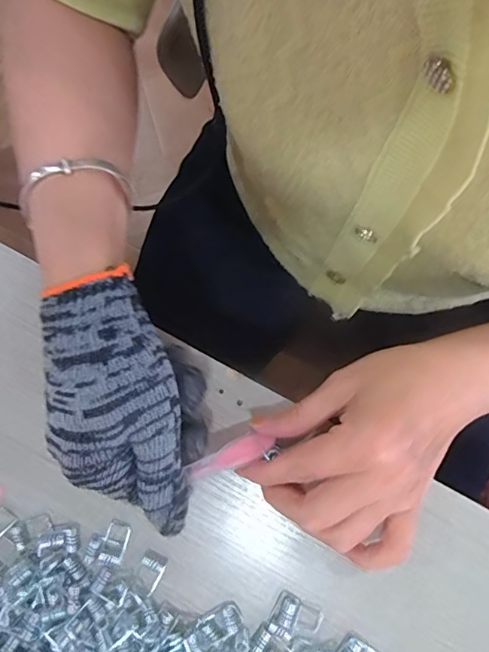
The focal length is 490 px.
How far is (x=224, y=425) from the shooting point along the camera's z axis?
298 millimetres

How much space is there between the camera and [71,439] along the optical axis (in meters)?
0.226

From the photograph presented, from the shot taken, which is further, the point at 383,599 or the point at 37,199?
the point at 383,599

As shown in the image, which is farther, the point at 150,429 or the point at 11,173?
the point at 11,173

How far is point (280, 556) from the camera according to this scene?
28.9cm

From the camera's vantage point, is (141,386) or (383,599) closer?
(141,386)

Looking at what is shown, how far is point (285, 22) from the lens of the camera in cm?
19.7

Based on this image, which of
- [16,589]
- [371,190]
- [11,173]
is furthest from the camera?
[11,173]

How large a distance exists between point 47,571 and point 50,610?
20 millimetres

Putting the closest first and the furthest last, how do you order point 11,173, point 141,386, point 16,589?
point 141,386, point 16,589, point 11,173

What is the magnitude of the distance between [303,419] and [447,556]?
0.121 meters

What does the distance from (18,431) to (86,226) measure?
14.0 centimetres

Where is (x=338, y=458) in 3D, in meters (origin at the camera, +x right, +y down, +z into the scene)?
(0.047, 0.065, 0.240)

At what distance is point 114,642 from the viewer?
0.882 ft

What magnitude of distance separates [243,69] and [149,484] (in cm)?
20.3

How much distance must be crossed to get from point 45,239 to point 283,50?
0.463 ft

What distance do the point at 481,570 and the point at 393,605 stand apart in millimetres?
56

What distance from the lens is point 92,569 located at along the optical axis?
0.930 feet

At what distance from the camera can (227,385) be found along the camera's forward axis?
30.0 cm

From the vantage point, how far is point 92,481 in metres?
0.230

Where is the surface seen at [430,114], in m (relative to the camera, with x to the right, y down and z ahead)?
(0.076, -0.086, 0.198)

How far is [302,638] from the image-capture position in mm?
278

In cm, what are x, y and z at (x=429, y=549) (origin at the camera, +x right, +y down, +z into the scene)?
(10.9, 13.2, 28.7)
